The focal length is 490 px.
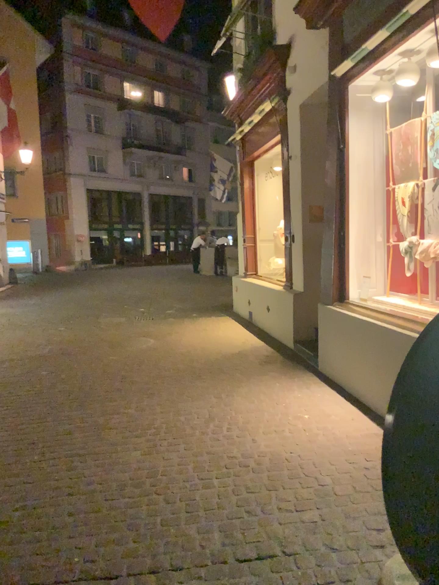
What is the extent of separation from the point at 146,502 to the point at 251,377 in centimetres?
234

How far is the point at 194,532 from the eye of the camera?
2451mm

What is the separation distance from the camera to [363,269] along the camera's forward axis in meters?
4.62

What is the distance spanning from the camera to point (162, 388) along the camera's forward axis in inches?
189

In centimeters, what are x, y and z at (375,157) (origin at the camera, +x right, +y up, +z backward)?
(143, 118, -448)

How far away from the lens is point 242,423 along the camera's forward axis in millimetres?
3777

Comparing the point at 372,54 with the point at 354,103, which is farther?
the point at 354,103

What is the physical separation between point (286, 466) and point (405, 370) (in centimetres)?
189

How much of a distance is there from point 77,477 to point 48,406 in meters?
1.52

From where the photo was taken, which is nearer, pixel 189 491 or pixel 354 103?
pixel 189 491

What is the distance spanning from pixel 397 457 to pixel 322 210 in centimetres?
383

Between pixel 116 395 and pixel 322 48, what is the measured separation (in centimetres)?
400

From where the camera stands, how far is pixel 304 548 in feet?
7.48

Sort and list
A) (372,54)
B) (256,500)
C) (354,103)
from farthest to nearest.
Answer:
1. (354,103)
2. (372,54)
3. (256,500)

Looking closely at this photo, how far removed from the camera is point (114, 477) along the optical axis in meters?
3.07

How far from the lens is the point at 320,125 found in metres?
4.93

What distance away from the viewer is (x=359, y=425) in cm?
357

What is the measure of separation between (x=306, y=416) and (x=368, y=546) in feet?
5.22

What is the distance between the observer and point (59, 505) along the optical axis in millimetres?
2811

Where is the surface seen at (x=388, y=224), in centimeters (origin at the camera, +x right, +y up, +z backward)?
(150, 55, -432)

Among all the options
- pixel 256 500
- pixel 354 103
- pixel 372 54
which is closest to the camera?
pixel 256 500

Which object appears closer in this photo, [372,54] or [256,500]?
[256,500]

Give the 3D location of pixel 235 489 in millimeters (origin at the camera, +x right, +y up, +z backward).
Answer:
(98, -1170, -2812)
